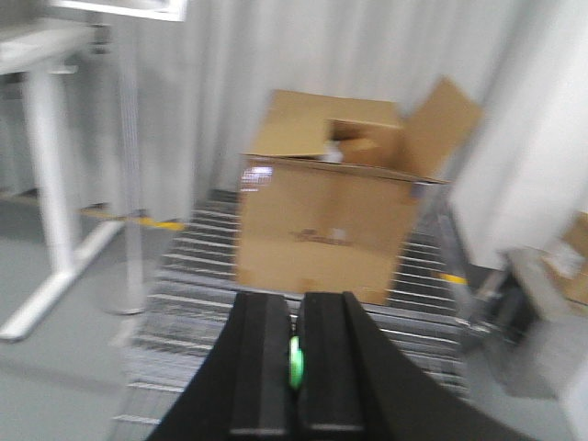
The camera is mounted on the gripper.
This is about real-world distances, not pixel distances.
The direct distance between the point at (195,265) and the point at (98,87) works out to 0.8 meters.
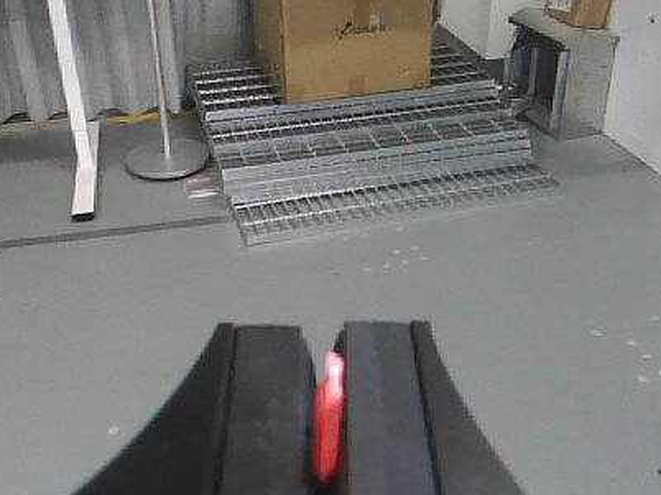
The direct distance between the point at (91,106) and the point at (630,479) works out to 2.1 meters.
